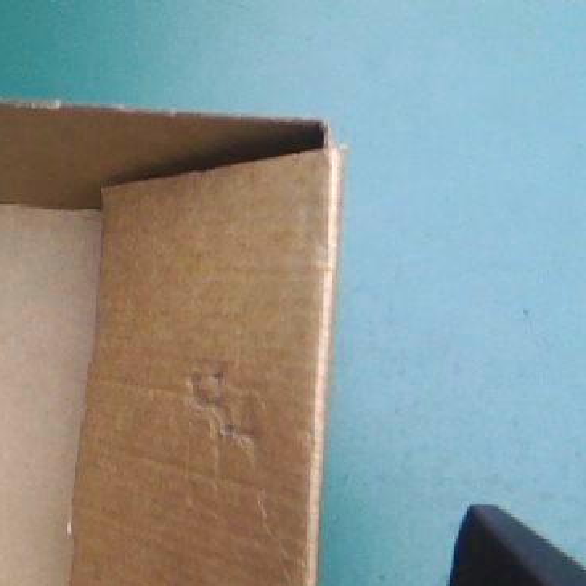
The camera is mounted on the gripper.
* **the box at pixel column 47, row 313 left/right of gripper:** left
* **forward reach from fingertips to the box:** 19.9 centimetres
